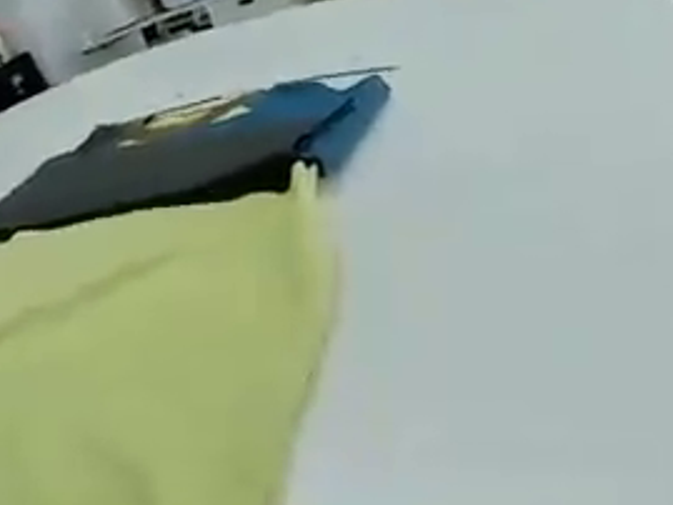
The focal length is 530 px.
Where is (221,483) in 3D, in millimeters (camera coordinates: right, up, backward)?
(-30, -64, -134)

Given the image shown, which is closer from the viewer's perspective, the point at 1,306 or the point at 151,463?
the point at 151,463

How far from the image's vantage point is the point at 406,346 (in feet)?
0.557

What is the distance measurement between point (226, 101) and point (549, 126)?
0.958ft

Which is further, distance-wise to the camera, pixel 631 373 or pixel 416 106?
pixel 416 106

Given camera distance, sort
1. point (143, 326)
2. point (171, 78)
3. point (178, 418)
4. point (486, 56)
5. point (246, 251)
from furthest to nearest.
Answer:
point (171, 78)
point (486, 56)
point (246, 251)
point (143, 326)
point (178, 418)

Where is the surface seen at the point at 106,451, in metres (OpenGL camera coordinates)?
(-0.074, -0.065, -0.151)

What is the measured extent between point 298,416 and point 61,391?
101 millimetres

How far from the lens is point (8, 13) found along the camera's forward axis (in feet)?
7.024

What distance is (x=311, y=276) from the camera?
0.203m

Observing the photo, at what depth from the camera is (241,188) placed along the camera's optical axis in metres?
0.290

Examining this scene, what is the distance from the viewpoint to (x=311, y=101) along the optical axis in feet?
1.248

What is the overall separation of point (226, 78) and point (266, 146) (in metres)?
0.295

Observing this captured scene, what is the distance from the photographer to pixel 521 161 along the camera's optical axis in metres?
0.260

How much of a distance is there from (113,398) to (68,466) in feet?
0.103

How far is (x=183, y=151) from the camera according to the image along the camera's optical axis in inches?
14.20

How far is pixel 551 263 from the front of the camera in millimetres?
190

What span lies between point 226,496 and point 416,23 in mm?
594

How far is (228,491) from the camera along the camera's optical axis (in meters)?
0.131

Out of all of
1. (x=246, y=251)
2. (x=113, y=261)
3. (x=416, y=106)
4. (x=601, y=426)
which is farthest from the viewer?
(x=416, y=106)

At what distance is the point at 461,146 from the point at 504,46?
0.232 metres

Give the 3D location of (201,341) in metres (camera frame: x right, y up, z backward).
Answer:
(-0.050, -0.033, -0.188)

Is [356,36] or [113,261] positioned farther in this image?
[356,36]
